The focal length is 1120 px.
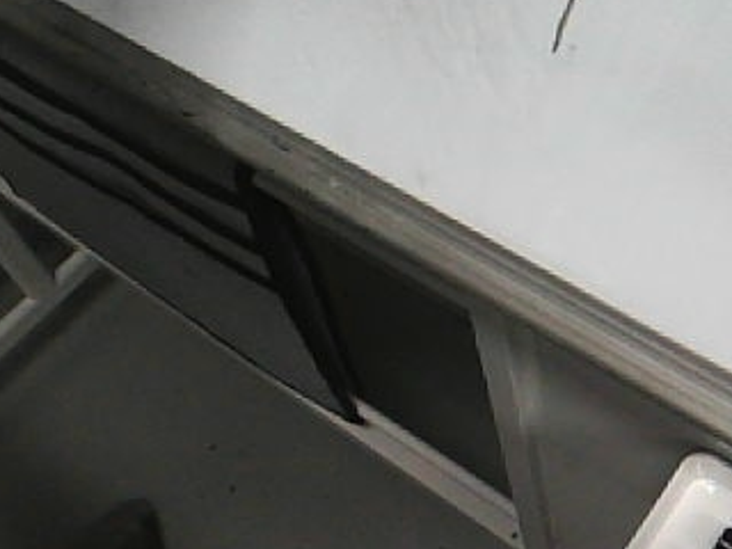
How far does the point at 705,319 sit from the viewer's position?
323 millimetres

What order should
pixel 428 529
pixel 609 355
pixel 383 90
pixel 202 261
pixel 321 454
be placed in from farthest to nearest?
pixel 321 454, pixel 428 529, pixel 202 261, pixel 383 90, pixel 609 355

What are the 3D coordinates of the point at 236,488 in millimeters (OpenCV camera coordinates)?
(-149, 248, 1317)

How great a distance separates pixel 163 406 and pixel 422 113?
1082mm

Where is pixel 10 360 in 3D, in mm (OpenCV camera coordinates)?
(-453, 110, 1477)

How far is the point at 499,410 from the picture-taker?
22.19 inches

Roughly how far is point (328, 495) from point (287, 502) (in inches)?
1.90

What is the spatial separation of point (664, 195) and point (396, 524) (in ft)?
3.182

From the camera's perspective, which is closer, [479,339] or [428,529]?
[479,339]

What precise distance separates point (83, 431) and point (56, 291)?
0.180 meters

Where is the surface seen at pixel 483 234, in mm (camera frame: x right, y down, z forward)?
(39, -13, 366)

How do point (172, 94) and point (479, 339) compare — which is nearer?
point (172, 94)

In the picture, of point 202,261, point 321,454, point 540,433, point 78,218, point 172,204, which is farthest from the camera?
point 321,454

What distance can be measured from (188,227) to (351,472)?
0.659 meters

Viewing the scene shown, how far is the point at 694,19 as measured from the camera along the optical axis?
308mm

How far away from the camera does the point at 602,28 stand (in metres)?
0.326

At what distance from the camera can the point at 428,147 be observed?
374mm

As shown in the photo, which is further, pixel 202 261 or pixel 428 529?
pixel 428 529

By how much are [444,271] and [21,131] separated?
48.8 cm

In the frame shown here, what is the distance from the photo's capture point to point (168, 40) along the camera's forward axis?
44.0 cm

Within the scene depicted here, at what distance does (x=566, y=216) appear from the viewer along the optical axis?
13.61 inches

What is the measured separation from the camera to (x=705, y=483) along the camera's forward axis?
46.4 centimetres

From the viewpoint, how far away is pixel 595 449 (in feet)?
1.775
